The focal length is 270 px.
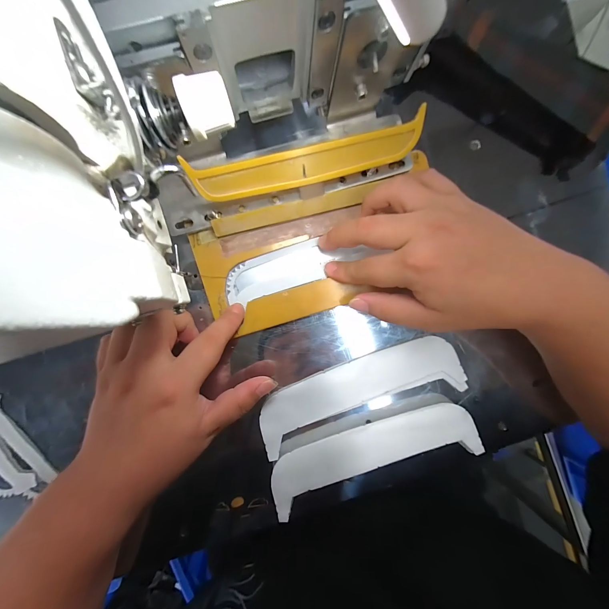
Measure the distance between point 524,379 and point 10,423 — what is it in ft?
1.59

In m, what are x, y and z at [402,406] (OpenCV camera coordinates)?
(0.100, 0.104, 0.274)

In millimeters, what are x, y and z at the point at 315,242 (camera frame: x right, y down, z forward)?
(10, -57, 245)

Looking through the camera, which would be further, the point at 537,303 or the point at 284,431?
the point at 284,431

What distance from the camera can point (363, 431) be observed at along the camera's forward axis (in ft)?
0.81

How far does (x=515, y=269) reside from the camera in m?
0.18

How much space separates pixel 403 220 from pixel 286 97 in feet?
0.43

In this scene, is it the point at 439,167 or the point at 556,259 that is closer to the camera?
the point at 556,259

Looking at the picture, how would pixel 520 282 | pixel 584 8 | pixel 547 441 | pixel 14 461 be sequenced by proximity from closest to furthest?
pixel 520 282 → pixel 14 461 → pixel 584 8 → pixel 547 441

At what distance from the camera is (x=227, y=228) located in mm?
229

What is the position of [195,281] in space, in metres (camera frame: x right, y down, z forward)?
(-0.099, -0.021, 0.244)

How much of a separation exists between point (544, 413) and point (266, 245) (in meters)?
0.34

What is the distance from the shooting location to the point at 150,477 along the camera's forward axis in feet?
0.58

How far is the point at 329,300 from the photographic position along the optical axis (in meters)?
0.25

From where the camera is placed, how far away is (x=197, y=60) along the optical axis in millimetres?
144

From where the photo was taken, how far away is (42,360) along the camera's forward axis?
9.45 inches

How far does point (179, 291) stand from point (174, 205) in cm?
11.9

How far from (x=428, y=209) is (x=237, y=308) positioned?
0.553 feet

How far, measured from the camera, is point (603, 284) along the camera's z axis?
0.18 meters

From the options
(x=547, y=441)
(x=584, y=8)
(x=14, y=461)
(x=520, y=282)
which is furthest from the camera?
(x=547, y=441)

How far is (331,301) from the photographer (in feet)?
0.81

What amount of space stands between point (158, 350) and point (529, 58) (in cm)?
39.2

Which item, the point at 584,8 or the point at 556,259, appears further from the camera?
the point at 584,8
